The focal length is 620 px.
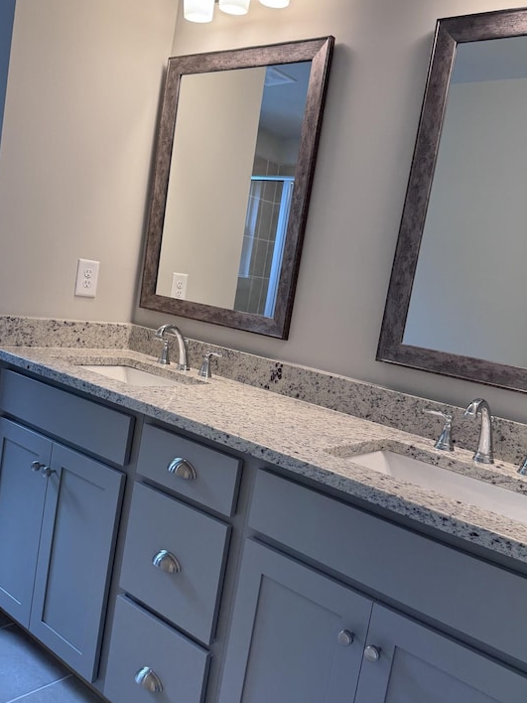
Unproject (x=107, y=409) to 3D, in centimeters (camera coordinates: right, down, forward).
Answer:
(-38, 14, 154)

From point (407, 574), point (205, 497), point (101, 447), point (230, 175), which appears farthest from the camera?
point (230, 175)

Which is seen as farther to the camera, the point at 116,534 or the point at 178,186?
the point at 178,186

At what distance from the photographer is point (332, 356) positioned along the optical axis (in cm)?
175

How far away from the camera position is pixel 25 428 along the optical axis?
1.78 meters

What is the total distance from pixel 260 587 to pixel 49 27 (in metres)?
1.64

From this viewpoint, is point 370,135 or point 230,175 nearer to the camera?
point 370,135

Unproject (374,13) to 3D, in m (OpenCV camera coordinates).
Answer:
(0.30, -0.90, 1.67)

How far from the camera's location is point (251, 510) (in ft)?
4.05

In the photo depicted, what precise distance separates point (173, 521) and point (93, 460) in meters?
0.32

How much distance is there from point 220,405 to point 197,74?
3.86 feet

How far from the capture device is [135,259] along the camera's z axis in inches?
86.6

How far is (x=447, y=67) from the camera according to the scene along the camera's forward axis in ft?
4.95

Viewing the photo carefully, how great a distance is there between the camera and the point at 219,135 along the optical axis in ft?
6.61

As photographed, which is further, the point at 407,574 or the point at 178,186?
the point at 178,186

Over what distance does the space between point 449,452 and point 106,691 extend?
1.02 meters

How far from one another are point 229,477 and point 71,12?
1479 mm

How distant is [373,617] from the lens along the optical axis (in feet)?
3.46

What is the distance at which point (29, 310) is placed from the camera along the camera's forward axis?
1934 millimetres

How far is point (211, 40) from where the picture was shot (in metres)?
2.04

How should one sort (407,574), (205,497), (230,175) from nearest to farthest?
(407,574)
(205,497)
(230,175)

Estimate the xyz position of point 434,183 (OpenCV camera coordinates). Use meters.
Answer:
(0.42, -0.42, 1.54)

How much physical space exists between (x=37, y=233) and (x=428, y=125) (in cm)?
117
